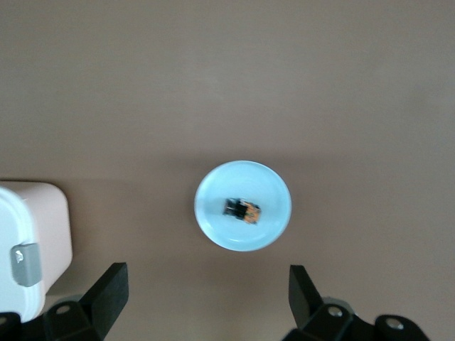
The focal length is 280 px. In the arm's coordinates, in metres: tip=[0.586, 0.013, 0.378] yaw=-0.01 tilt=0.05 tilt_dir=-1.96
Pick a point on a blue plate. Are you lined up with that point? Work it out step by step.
Blue plate: pixel (250, 181)
Where the gripper would land: (225, 171)
Offset right in the picture ≈ 0.048 m
Offset up in the picture ≈ -0.021 m
Picture right, in the arm's axes = (cos(yaw), sin(yaw)) = (cos(-0.01), sin(-0.01)) = (1.000, -0.010)
Picture up, in the arm's axes = (-sin(yaw), cos(yaw)) = (0.010, 1.000)
Move = offset right × picture right + offset up × picture up = 0.048 × (1.000, -0.010) + (-0.021) × (0.010, 1.000) = (0.048, -0.021) m
Target = tip + move = (0.586, 0.013) + (0.048, -0.021) = (0.634, -0.008) m
Length of the move = √(0.048² + (-0.021)²) = 0.052 m
Lined up (within 0.02 m)? 0.052 ≥ 0.02, so no
